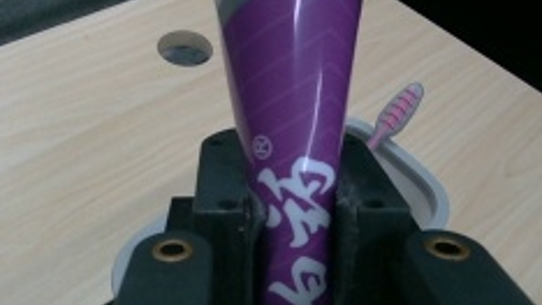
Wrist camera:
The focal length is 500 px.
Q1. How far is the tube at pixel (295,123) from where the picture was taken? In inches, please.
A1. 3.3

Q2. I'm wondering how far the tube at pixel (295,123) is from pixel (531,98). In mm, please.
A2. 473

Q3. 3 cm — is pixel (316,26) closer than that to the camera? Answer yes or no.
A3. no

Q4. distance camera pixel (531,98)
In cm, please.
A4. 48.8

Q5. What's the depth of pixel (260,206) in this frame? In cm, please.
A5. 8.6

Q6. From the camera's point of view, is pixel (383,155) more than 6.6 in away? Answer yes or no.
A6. yes

